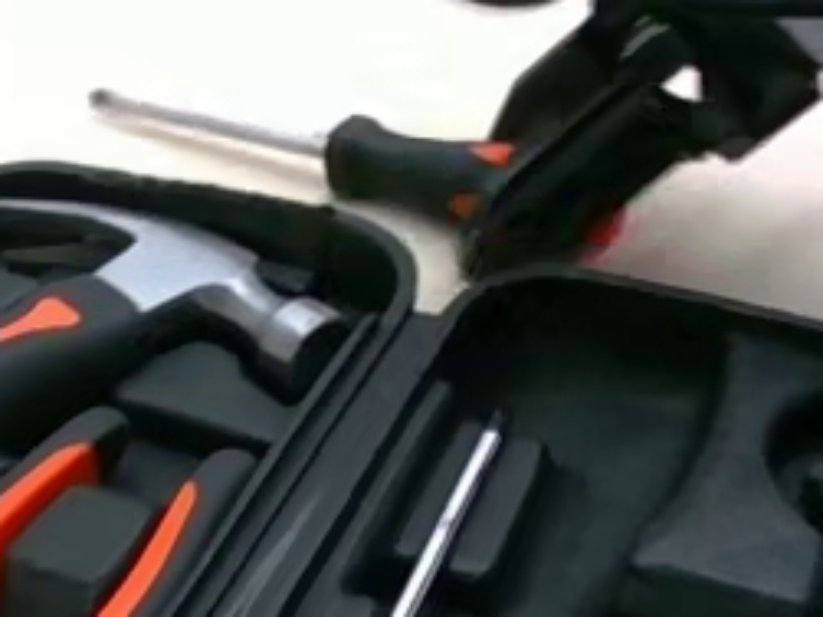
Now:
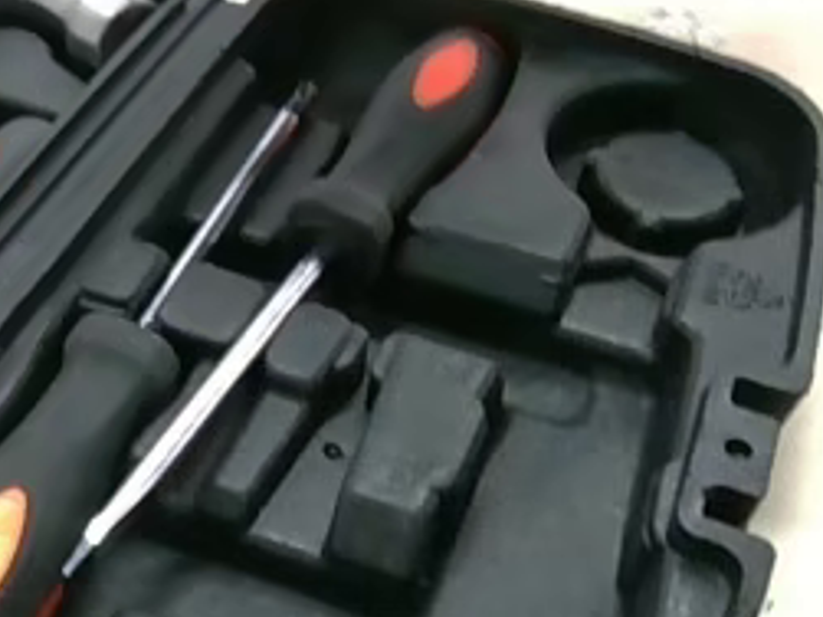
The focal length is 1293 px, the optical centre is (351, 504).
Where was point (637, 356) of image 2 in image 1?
out of view
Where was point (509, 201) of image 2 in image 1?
[737, 534]
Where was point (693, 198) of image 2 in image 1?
out of view
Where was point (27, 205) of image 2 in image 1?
[237, 560]
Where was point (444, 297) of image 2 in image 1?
out of view
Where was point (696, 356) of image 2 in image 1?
out of view
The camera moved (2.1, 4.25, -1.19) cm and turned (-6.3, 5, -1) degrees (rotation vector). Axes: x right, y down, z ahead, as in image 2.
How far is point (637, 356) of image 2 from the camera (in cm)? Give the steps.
In image 1: out of view, so can't triangulate
Depth by eye ≈ 26.1 cm
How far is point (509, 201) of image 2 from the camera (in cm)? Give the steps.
In image 1: (737, 534)
Lens distortion: small
Without the rotation = (737, 534) rotated by (6.3, -5, 1) degrees = (619, 398)
Parallax in y = 398 - 201 = 197 px
Pixels from centre = 398 - 504 = -106 px
Depth = (focal length · move down - pixels from centre · move ahead) / parallax = (1293 · 4.25 - (-106) · (-1.19)) / 197 = (5495.25 - 126.14) / 197 = 5369.11 / 197 = 27.3 cm
